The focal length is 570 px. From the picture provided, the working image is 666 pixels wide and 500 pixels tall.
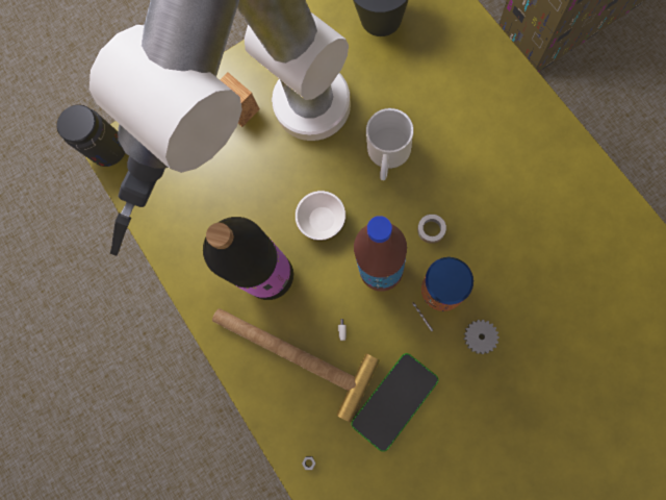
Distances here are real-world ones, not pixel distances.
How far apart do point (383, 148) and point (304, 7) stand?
33.8 cm

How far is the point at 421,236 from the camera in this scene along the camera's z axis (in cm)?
97.9

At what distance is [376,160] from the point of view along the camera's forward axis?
1015mm

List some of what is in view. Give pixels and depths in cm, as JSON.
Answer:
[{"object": "bowl", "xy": [319, 215], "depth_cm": 101.7}, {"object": "jar", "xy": [91, 135], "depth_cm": 96.8}, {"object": "mug", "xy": [389, 136], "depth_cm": 103.5}, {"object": "bottle", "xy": [247, 258], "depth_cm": 75.1}]

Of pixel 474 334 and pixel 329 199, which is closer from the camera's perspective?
pixel 474 334

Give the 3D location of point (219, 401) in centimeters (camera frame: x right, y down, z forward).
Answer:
(-33.3, 44.4, 168.7)

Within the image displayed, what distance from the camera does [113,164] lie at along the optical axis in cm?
106.8

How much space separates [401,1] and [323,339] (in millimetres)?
595

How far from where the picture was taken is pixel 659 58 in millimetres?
1778

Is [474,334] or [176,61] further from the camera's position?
[474,334]

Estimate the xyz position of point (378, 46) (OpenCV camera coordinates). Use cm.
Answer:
(8.6, -38.5, 107.8)

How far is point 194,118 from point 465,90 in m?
0.624

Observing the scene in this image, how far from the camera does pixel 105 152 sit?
1.023 meters

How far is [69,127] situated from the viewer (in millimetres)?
968

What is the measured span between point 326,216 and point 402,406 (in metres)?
0.351

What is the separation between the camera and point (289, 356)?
95.1cm

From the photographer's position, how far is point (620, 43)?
1.800 meters

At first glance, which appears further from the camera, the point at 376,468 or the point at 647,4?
the point at 647,4
